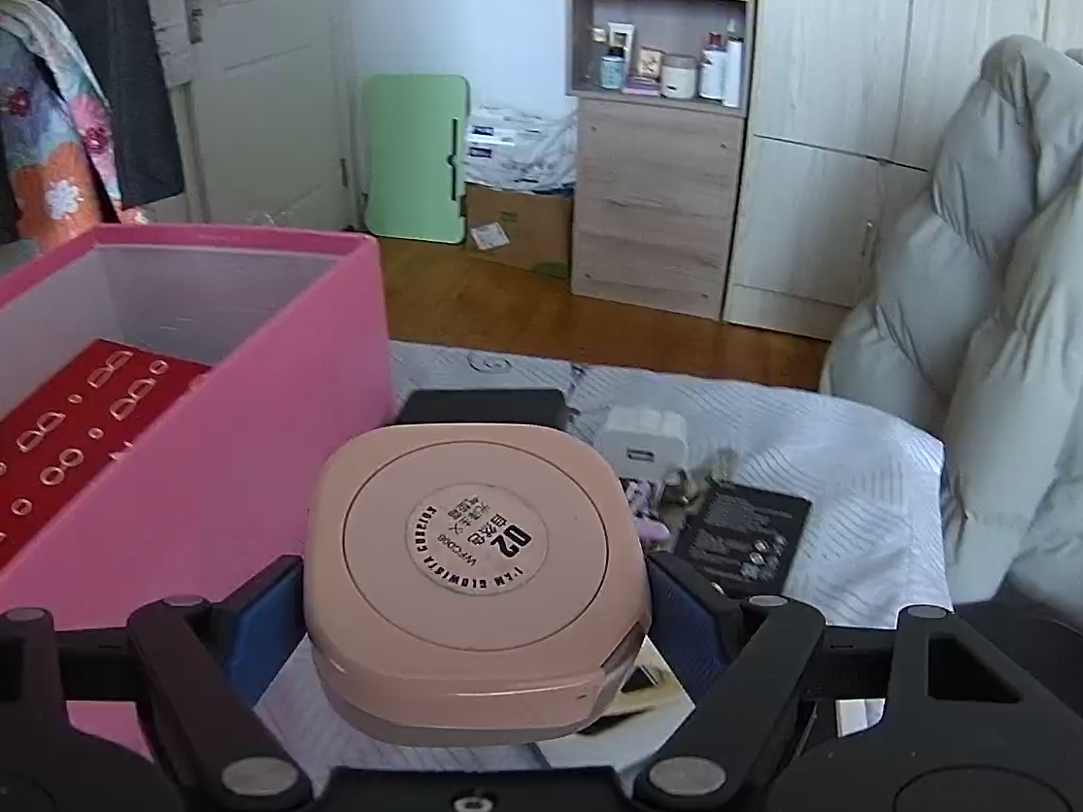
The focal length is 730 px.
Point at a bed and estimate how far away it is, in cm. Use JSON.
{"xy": [847, 490], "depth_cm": 31.5}
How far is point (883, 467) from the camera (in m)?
0.323
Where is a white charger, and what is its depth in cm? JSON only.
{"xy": [639, 445], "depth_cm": 32.0}
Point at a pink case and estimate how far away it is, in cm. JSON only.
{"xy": [473, 567], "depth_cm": 11.9}
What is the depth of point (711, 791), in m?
0.054
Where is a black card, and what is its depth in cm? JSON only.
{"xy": [751, 523], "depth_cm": 28.6}
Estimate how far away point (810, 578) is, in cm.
27.5
